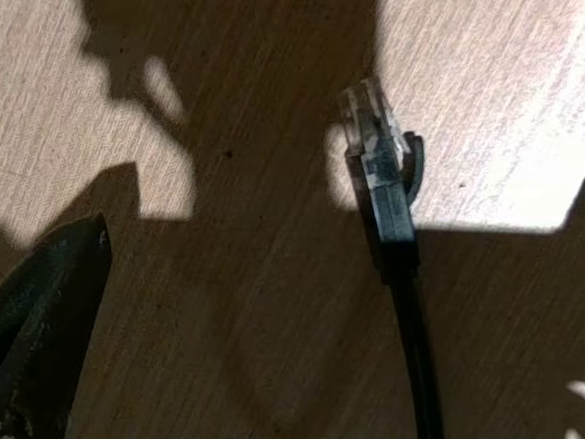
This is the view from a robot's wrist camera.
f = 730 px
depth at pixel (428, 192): 161 mm
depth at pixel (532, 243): 158 mm
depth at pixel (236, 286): 169 mm
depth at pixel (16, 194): 174 mm
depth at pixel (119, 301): 174 mm
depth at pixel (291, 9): 160 mm
